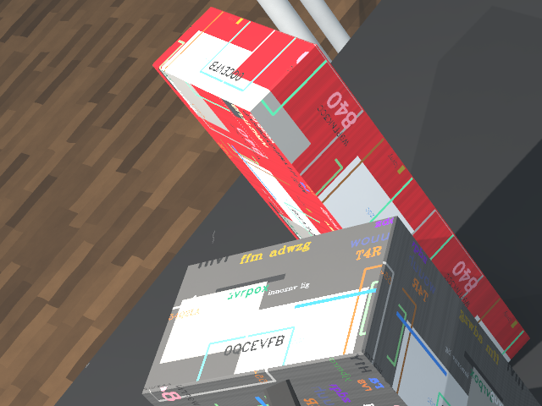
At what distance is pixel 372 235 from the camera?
1.543 ft

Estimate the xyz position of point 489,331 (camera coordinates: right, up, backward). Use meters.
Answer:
(0.099, -0.058, -0.616)

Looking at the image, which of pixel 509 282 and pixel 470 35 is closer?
pixel 509 282

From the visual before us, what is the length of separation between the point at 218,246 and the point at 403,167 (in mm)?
278

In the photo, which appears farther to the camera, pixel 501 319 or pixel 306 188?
pixel 501 319

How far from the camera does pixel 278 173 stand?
0.571 meters

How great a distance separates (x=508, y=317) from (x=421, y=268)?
15.6 cm

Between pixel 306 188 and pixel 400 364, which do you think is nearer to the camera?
pixel 400 364

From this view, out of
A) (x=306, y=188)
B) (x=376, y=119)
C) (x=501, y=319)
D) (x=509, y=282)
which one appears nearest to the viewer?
(x=306, y=188)

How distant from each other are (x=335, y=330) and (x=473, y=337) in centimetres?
7.5

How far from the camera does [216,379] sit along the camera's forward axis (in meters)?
0.465

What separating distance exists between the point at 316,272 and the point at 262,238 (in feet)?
1.092

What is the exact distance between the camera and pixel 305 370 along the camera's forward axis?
447 mm

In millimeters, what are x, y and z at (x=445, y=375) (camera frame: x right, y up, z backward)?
(61, -60, -475)

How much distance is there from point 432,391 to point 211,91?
0.519ft

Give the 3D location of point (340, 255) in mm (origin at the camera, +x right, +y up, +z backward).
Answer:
(24, -18, -472)

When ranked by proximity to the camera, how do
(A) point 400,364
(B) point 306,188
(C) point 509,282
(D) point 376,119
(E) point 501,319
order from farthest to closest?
(D) point 376,119
(C) point 509,282
(E) point 501,319
(B) point 306,188
(A) point 400,364

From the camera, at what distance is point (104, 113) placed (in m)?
2.460

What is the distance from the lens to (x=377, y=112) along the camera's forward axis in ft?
2.718

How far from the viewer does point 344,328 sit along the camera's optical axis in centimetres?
44.5

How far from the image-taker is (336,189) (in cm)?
55.1

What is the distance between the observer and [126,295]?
2017mm

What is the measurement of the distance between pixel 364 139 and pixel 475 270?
0.092 metres
